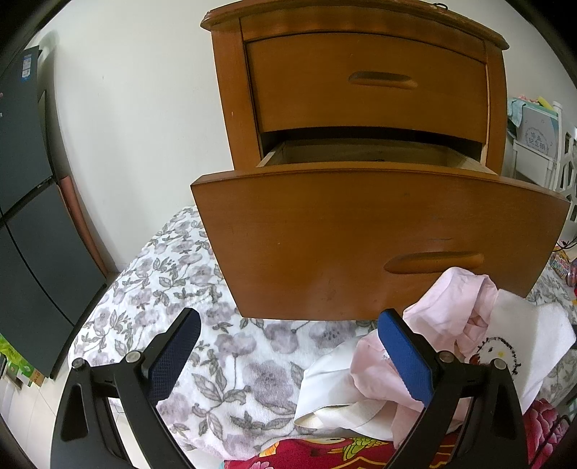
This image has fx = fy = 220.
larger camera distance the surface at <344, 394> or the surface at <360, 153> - The surface at <360, 153>.
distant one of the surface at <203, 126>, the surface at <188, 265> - The surface at <203, 126>.
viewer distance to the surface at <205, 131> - 25.8 inches.
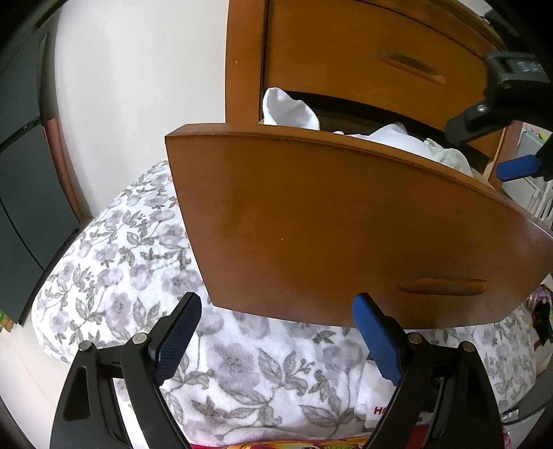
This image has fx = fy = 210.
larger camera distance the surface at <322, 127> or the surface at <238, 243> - The surface at <322, 127>.
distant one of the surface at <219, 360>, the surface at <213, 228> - The surface at <219, 360>.
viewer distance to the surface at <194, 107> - 23.0 inches.
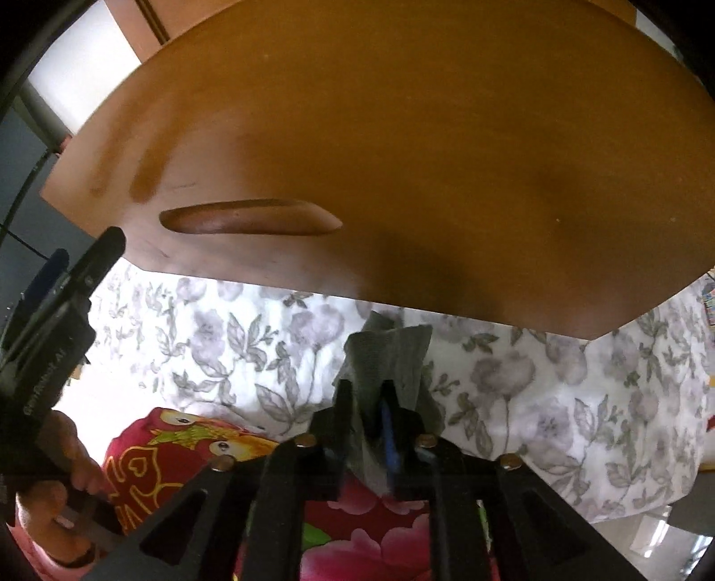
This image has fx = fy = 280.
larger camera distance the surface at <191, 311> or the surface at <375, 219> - The surface at <191, 311>.
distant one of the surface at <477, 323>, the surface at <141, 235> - The surface at <477, 323>.
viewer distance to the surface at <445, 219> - 2.9 inches.
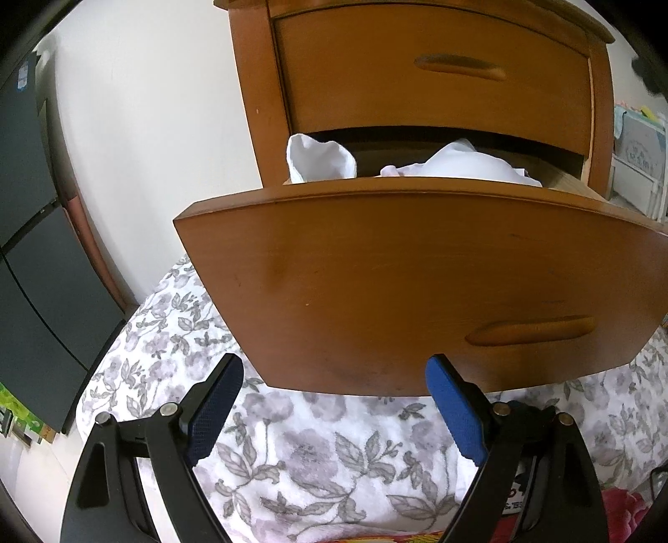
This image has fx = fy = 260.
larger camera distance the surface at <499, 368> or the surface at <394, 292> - The surface at <499, 368>.
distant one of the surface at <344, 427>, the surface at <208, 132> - The surface at <208, 132>.
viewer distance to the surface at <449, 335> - 4.7 inches.
